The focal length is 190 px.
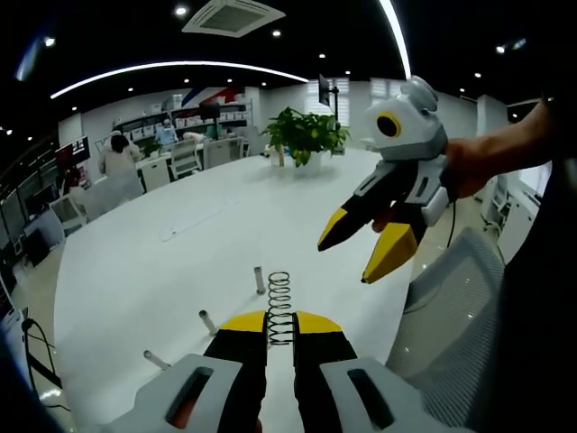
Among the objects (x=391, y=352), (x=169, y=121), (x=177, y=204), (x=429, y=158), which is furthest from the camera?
(x=169, y=121)

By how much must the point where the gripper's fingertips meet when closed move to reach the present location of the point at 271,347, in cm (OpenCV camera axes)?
(-2.1, 11.3, 11.2)

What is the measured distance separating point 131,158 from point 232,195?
203.8 cm

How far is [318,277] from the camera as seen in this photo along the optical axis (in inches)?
13.55

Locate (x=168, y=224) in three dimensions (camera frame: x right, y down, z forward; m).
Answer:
(-0.379, -0.004, 0.540)

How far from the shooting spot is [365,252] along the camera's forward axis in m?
0.398

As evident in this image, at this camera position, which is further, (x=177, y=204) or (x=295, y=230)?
(x=177, y=204)

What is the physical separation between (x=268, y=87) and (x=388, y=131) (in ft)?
25.978

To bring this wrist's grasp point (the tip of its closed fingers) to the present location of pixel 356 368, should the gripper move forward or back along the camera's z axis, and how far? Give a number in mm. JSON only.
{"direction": "back", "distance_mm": 66}

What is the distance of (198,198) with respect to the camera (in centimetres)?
71.8

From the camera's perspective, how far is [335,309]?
0.916 feet

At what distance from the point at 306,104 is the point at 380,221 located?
6.735 meters

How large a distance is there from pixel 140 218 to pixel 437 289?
90.9 cm

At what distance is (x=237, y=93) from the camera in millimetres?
5523

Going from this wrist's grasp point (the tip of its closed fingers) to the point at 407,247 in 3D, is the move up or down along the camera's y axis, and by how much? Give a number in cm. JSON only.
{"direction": "up", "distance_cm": 4.3}

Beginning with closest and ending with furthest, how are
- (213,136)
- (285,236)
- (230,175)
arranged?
(285,236)
(230,175)
(213,136)

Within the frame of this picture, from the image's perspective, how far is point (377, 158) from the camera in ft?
4.540

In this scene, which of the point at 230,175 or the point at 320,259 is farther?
the point at 230,175

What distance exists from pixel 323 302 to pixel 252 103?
7.478 metres

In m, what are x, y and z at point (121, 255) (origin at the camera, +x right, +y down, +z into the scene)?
(-0.468, 0.087, 0.394)

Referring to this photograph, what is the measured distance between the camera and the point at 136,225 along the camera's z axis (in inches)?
21.22

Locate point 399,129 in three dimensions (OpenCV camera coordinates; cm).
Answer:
(10.5, -8.7, 13.3)

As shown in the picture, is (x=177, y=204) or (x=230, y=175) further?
(x=230, y=175)

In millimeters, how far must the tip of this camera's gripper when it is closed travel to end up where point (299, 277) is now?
237

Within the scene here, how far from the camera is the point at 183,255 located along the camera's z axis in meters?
0.406

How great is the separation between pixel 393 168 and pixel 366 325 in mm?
228

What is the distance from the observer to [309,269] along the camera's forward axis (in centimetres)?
36.4
